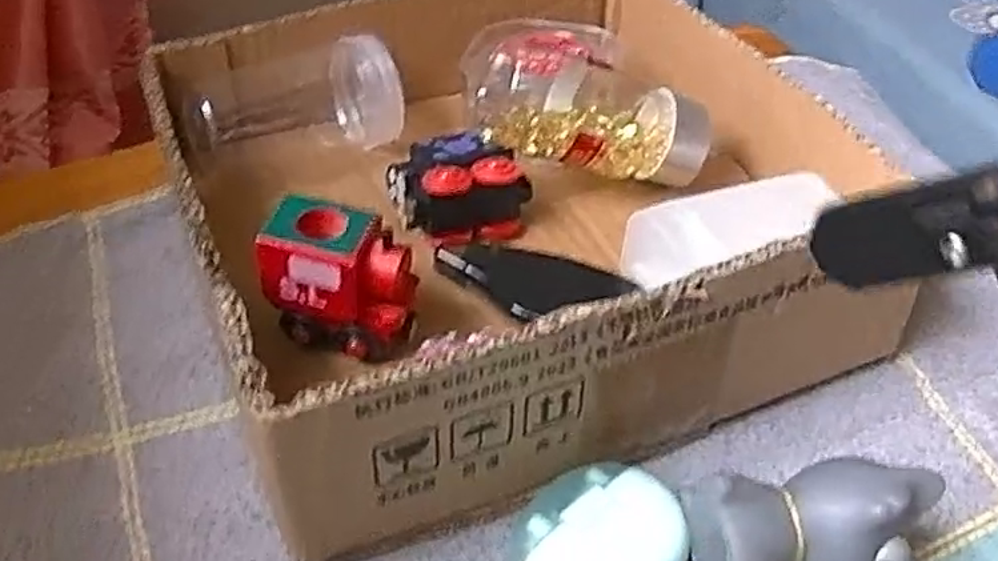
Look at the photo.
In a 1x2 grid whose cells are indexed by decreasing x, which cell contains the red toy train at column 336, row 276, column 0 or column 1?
Column 1.
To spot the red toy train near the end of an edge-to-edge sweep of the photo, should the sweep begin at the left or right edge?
Right.
